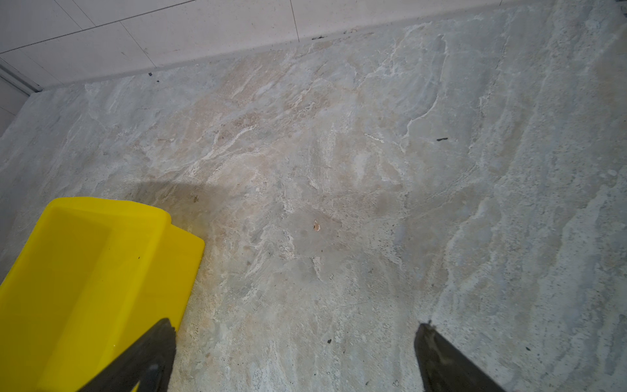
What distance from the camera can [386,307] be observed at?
0.667 feet

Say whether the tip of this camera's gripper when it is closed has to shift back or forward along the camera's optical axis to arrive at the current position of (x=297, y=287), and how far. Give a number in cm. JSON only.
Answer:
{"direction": "forward", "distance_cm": 13.5}

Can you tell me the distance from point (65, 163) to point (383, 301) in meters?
0.596

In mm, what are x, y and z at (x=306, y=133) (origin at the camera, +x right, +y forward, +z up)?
(3, 303, 91)

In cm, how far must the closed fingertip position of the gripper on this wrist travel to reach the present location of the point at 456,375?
5.6

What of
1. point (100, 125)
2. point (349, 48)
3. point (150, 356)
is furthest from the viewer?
point (100, 125)

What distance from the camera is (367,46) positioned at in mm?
340

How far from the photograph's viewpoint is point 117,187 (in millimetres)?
359

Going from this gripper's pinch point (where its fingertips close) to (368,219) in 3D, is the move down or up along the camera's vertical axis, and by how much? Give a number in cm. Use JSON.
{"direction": "up", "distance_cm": 3.5}

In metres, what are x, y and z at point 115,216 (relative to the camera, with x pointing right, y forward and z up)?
(-0.199, 0.231, -0.010)

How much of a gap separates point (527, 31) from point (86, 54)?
730mm

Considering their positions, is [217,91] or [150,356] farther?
[217,91]

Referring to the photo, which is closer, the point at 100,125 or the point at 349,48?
the point at 349,48

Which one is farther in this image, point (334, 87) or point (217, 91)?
point (217, 91)

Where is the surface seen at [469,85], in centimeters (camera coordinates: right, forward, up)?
(20.2, 26.9, 13.7)

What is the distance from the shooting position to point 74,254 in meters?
0.274

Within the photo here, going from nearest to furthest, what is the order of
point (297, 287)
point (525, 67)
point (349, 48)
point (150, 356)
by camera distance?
point (150, 356), point (297, 287), point (525, 67), point (349, 48)

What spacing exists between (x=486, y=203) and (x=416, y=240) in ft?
0.250

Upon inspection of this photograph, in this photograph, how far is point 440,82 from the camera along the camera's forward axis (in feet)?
0.923

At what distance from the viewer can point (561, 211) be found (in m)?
0.198

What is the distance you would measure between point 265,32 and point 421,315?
0.454 m

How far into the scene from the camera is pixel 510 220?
0.204m

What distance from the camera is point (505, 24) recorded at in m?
0.292

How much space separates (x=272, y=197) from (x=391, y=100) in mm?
197

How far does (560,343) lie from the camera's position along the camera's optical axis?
16.7 centimetres

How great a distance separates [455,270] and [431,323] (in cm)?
4.9

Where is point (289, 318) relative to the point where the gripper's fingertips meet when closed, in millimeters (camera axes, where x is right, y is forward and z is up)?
(-14, 126, -55)
